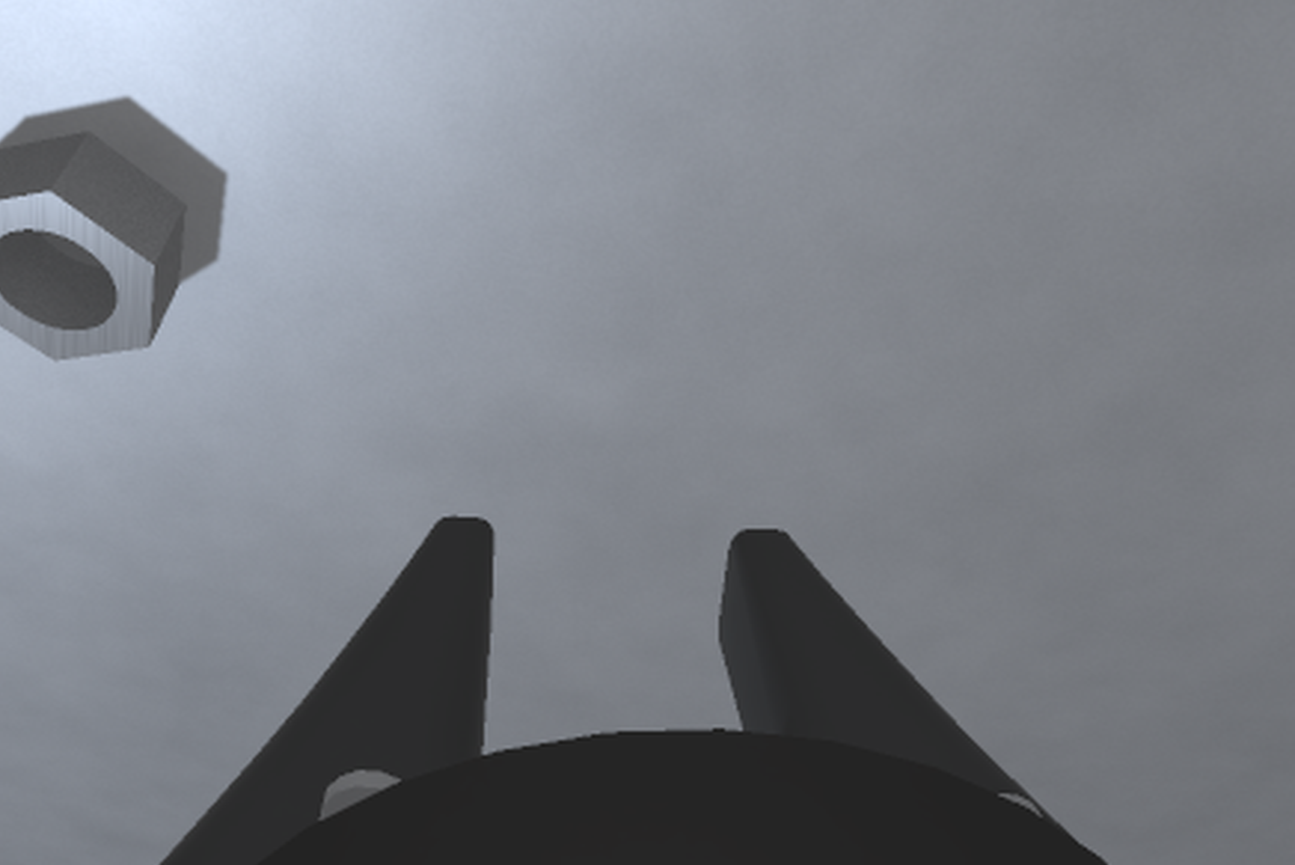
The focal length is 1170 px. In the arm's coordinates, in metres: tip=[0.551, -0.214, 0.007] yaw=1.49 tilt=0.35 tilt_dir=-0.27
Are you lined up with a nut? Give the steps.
Nut: pixel (46, 277)
Where the gripper would land: (632, 120)
Gap right in the picture ≈ -0.097 m
Gap up in the picture ≈ -0.036 m
Picture right, in the arm's axes = (cos(yaw), sin(yaw)) = (cos(1.49), sin(1.49)) = (0.081, 0.997)
Picture up, in the arm's axes = (-sin(yaw), cos(yaw)) = (-0.997, 0.081)
Move = gap right × picture right + gap up × picture up = -0.097 × (0.081, 0.997) + (-0.036) × (-0.997, 0.081) = (0.028, -0.100) m
New position = tip + move = (0.551, -0.214) + (0.028, -0.100) = (0.579, -0.314) m
Length of the move = √(0.028² + (-0.100)²) = 0.104 m
Lined up (within 0.02 m)? 0.104 ≥ 0.02, so no
